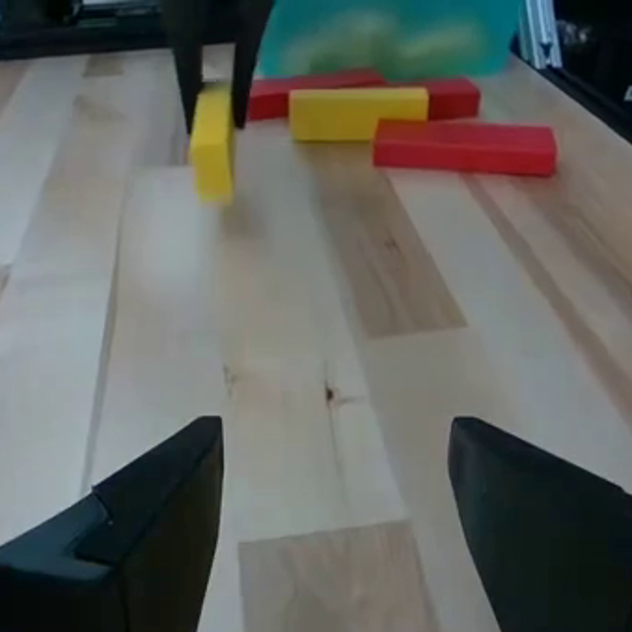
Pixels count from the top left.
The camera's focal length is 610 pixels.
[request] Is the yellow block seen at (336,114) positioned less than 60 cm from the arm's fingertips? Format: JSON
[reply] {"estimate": true}
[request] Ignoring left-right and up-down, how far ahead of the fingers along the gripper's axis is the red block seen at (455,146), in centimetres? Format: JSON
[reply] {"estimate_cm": 22.1}
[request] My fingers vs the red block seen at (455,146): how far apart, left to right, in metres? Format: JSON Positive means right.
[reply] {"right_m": 0.075}
